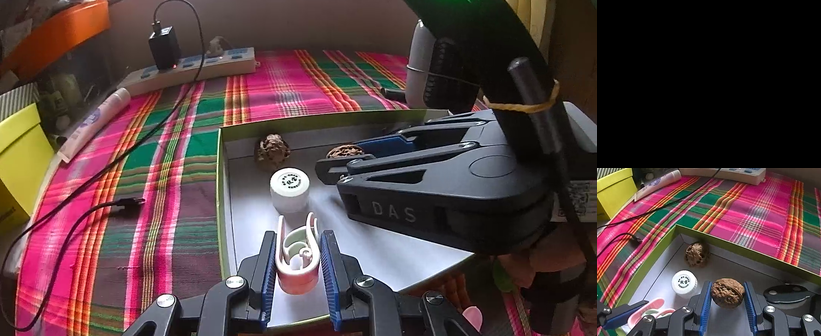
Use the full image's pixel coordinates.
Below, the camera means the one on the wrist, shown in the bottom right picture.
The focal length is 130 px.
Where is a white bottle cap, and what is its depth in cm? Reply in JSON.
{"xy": [684, 283], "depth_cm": 12.2}
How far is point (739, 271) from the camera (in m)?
0.145
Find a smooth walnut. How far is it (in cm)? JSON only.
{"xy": [727, 292], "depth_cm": 10.2}
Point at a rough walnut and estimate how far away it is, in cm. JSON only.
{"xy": [696, 254], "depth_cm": 13.2}
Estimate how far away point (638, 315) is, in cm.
8.9
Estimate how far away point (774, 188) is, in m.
0.258
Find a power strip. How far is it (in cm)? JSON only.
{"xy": [725, 171], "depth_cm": 27.3}
